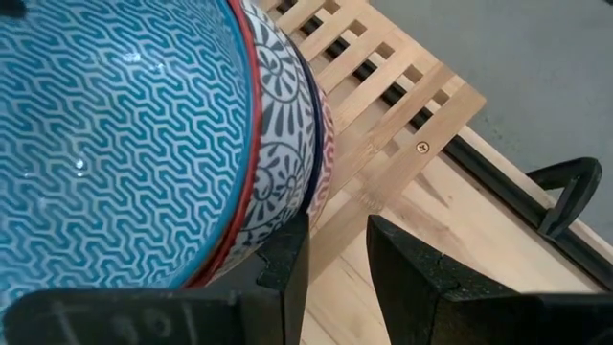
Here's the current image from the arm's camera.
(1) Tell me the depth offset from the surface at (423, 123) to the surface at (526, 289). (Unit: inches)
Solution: 4.7 in.
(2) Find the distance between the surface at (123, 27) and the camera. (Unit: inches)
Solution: 4.3 in.
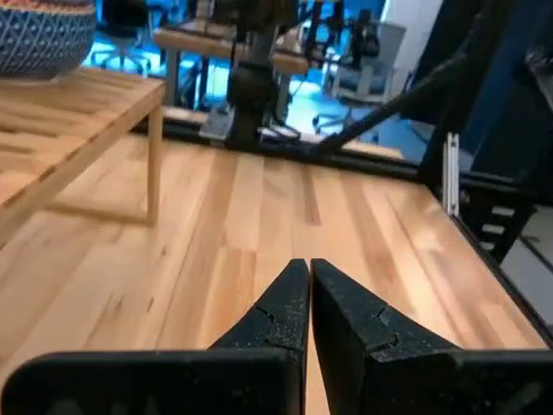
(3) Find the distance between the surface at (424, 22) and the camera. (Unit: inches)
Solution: 136.4 in.
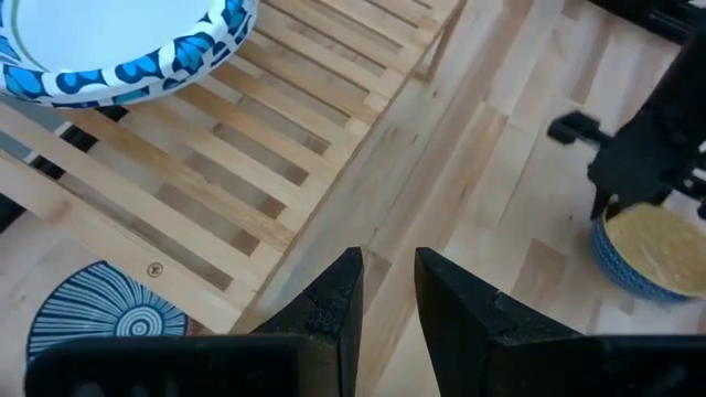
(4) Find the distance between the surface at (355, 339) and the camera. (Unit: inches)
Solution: 3.3 in.
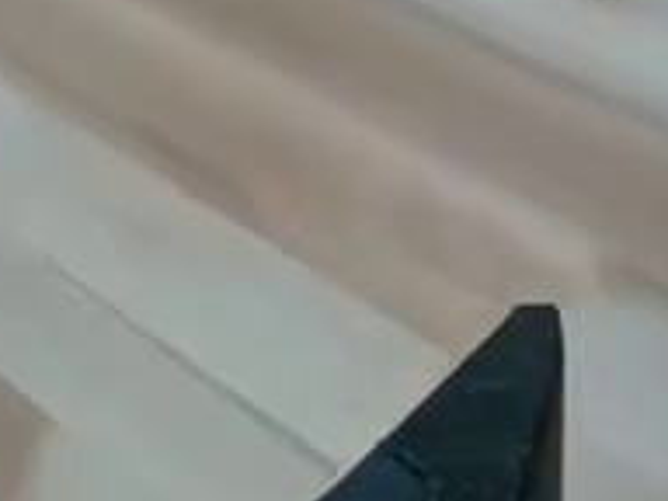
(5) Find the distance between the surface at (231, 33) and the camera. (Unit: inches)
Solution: 13.8 in.
